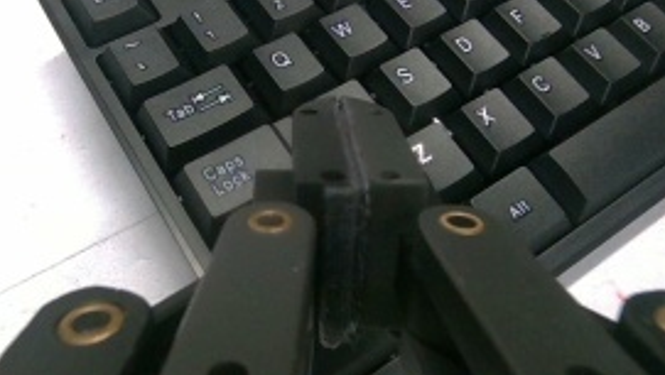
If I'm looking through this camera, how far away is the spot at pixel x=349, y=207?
77 mm
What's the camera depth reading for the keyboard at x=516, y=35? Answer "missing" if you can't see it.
138 mm
